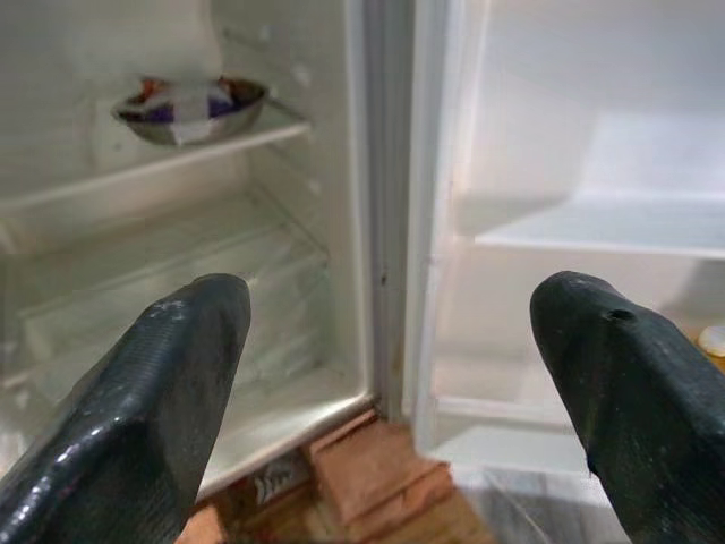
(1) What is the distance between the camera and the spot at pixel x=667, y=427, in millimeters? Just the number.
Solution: 62
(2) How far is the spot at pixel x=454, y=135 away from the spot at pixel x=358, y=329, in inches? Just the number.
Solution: 12.3
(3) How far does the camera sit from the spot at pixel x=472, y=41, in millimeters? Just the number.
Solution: 336
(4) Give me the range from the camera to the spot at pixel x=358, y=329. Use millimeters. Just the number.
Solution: 618
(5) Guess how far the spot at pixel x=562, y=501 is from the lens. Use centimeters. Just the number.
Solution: 85.7
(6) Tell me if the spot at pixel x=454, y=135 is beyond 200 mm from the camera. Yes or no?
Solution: yes
